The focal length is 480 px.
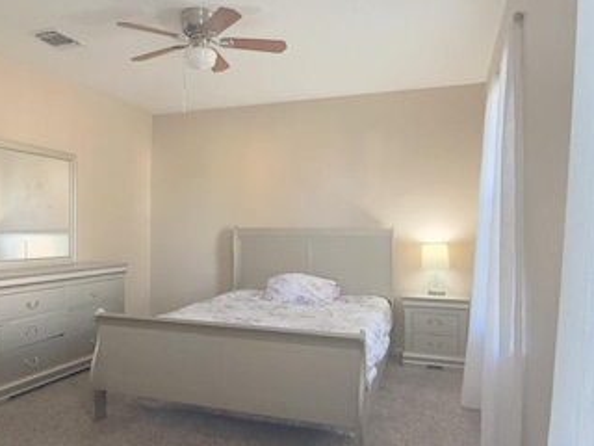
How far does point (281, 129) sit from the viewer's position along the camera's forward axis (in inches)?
198

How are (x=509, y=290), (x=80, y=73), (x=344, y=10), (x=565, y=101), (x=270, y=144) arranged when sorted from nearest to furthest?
(x=565, y=101) < (x=509, y=290) < (x=344, y=10) < (x=80, y=73) < (x=270, y=144)

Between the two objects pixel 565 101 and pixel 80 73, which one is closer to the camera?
pixel 565 101

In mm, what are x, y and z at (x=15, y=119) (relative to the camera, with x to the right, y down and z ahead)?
(-2286, -836, 3667)

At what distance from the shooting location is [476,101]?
453 cm

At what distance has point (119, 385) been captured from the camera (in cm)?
284

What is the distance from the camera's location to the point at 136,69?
155 inches

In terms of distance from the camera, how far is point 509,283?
91.0 inches

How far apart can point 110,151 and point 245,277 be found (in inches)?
75.3

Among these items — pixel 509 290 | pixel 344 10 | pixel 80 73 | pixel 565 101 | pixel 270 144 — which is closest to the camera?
pixel 565 101

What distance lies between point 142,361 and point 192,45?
76.6 inches

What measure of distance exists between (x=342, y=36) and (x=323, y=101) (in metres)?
1.56

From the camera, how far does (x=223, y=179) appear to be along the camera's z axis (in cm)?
522

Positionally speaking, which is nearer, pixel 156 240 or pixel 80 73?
pixel 80 73

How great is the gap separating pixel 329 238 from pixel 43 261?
2.61 meters

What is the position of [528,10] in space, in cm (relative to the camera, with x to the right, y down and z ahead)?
(100, -94, 219)

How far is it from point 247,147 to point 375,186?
4.69 feet

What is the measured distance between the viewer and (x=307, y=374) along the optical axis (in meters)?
2.53

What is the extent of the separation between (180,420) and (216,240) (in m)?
2.52

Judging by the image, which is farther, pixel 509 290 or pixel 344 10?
pixel 344 10

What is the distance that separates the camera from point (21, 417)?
288 cm

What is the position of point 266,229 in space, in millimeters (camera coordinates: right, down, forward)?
(-342, 64, 4935)

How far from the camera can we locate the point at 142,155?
527cm
